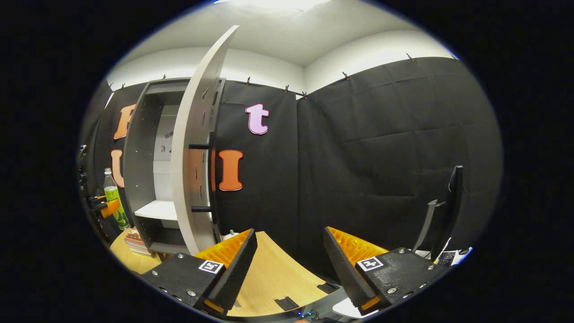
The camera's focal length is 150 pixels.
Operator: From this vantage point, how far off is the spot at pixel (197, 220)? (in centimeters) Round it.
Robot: That's 19 cm.
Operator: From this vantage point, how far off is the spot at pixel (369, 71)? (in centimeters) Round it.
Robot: That's 73 cm.
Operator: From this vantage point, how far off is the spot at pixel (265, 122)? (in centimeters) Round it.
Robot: That's 114 cm.
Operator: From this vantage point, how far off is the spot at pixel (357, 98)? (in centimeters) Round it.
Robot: That's 82 cm.
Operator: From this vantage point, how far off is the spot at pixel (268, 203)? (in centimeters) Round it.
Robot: That's 105 cm.
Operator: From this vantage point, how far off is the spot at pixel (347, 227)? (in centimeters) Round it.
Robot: That's 76 cm.
